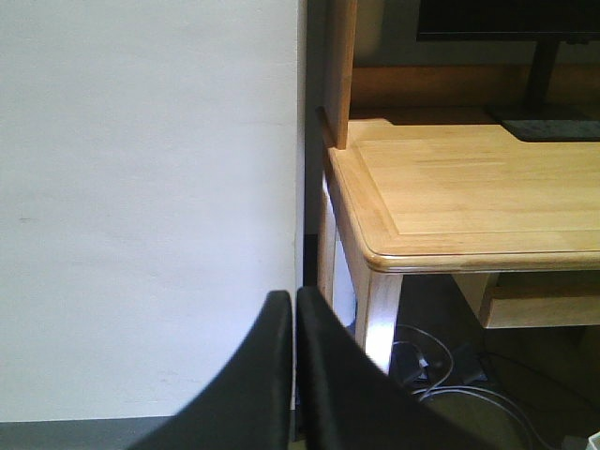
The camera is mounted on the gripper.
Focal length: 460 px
camera to the point at <190, 212> distance pls
I need it in metres. No need to be exact.
0.78 m.

camera to the point at <519, 100> distance pls
I need it in metres. No need to be exact.
0.93 m.

camera to the point at <181, 70> distance pls
I need it in metres. No need to be exact.
0.67 m.

camera to the point at <191, 145> distance pls
I need it in metres. No need to be exact.
0.72 m.

camera to the point at <40, 423> distance pls
I need it in metres. No need to be exact.
1.00 m.

